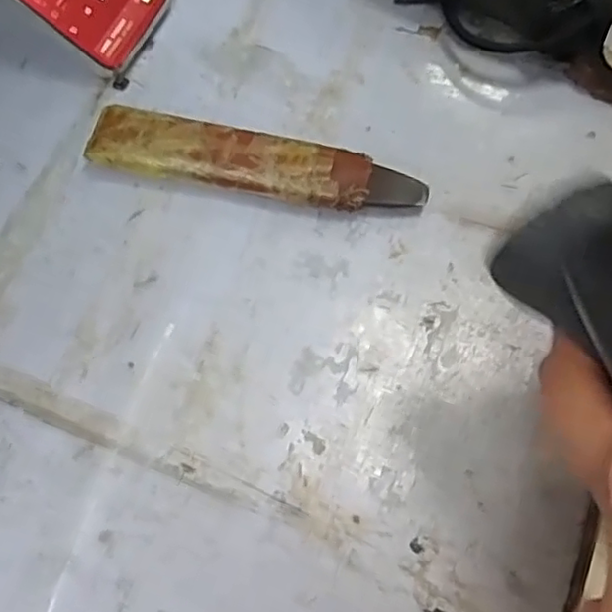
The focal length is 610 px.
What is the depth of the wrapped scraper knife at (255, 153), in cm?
34.3
